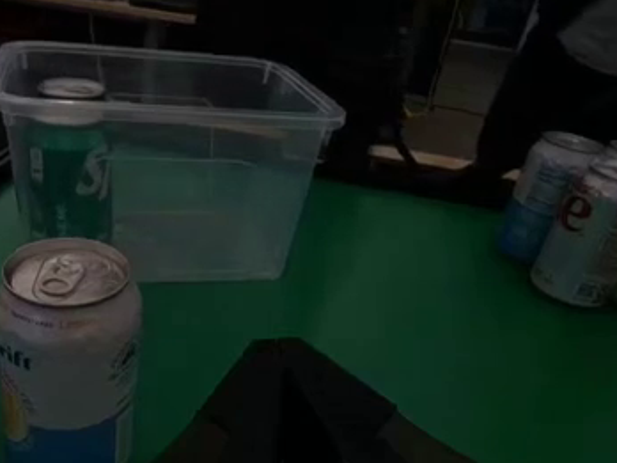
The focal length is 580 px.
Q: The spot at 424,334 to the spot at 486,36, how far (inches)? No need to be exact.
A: 201
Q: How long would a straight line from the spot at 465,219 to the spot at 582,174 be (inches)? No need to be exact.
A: 7
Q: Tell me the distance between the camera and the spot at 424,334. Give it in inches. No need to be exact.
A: 18
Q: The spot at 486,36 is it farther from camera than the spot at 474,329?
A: yes
